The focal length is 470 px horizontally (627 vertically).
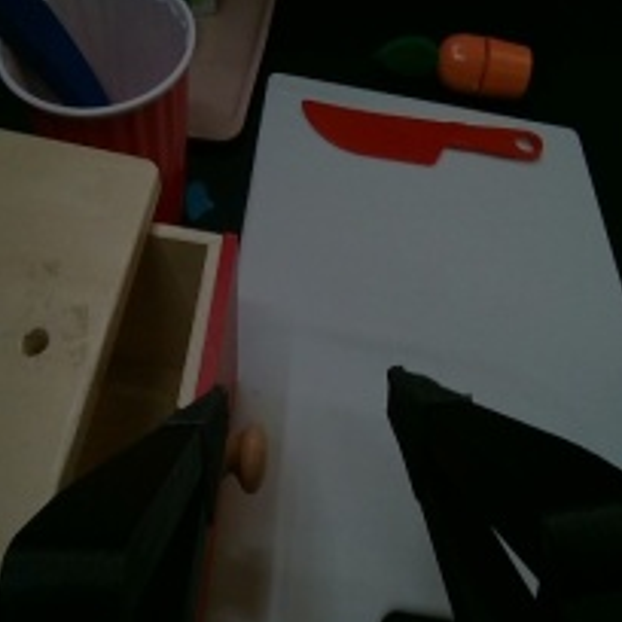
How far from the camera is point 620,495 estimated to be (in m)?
0.076

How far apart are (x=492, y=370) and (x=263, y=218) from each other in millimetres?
166

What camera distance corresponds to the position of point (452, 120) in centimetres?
40.0

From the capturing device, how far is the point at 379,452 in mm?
255

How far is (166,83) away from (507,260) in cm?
24.1

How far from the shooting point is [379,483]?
0.812 feet

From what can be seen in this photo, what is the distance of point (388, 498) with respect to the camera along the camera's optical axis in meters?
0.244

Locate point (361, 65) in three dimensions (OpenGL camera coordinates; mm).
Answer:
(45, 166, -427)

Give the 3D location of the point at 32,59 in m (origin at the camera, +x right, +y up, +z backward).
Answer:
(-0.136, 0.092, -0.223)

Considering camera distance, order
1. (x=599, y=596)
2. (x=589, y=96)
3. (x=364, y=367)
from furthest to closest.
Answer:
(x=589, y=96)
(x=364, y=367)
(x=599, y=596)

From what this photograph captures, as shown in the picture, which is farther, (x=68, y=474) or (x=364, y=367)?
(x=364, y=367)

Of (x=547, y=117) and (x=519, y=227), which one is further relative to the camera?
(x=547, y=117)

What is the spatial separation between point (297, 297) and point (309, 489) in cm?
9.4

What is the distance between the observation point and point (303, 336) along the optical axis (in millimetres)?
285

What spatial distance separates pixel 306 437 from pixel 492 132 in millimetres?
266

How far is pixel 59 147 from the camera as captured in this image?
18.9 centimetres

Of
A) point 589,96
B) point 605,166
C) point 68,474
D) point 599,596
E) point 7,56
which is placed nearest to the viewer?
point 599,596

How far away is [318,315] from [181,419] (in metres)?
0.182

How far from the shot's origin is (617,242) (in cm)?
35.7

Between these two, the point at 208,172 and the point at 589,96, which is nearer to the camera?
the point at 208,172

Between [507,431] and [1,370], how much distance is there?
146mm

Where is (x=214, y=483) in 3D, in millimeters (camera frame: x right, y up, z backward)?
(-26, -35, -126)

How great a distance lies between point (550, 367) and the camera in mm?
295
